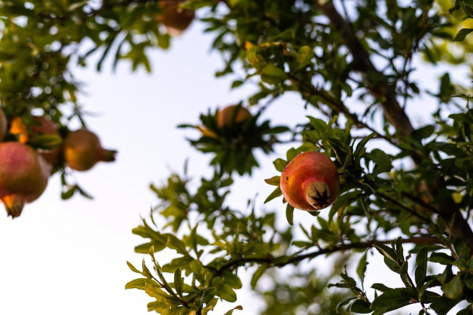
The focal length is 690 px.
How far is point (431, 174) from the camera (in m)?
0.97
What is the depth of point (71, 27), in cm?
128.3
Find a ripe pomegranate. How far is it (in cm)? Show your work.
Position in the image: (310, 181)
Edges: (288, 202), (332, 161)
Span in the image = sqrt((332 - 288)^2 + (202 - 161)^2) = 60 px
True span: about 6.9 cm
Distance from the camera = focal length * true span / span in the image = 690 * 6.9 / 60 = 79.3 cm
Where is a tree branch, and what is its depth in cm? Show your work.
Position in the image: (323, 252)
Edges: (217, 270), (438, 238)
Span in the image = sqrt((438 - 217)^2 + (270 - 238)^2) = 223 px
True span: about 31.7 cm
Distance from the camera = focal length * true span / span in the image = 690 * 31.7 / 223 = 98.1 cm
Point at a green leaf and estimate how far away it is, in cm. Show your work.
Position in the image: (390, 299)
Edges: (371, 304), (409, 296)
Span in the image = sqrt((409 - 371)^2 + (304 - 296)^2) = 39 px
True span: about 4.3 cm
Distance from the camera = focal length * true span / span in the image = 690 * 4.3 / 39 = 76.1 cm
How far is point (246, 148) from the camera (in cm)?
127.2
